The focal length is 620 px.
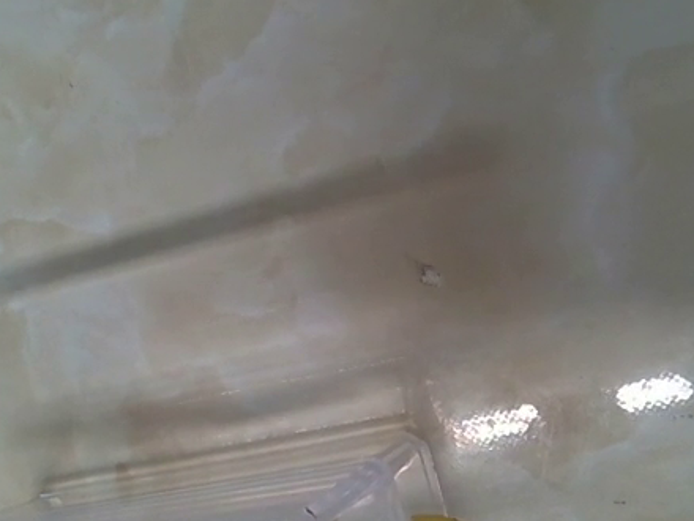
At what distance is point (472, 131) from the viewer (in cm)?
12.1

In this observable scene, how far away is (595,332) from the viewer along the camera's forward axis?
12.4 cm

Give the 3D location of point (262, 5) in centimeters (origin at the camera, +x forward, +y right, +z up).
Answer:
(12.4, -1.6, 4.9)

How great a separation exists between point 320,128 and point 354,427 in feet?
0.215

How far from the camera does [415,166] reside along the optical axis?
0.409ft

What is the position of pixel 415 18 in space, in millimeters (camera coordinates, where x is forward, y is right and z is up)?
(119, 13, 45)

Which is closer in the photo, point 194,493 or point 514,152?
point 514,152

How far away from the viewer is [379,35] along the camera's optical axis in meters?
0.121

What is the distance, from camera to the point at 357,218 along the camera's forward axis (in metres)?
0.129

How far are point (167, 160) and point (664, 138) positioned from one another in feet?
0.325

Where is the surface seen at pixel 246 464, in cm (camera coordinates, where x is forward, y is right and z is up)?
(14.7, -2.4, -4.9)

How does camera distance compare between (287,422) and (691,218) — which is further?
(287,422)

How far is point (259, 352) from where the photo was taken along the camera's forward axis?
14.0 cm

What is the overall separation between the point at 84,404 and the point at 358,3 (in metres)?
0.112

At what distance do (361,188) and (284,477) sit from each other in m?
0.070

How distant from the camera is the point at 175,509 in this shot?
148 mm

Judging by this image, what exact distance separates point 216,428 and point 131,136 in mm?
69

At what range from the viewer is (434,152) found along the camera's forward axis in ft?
0.405

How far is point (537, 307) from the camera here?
12.6cm

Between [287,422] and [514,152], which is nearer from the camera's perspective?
[514,152]

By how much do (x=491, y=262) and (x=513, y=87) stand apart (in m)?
0.034
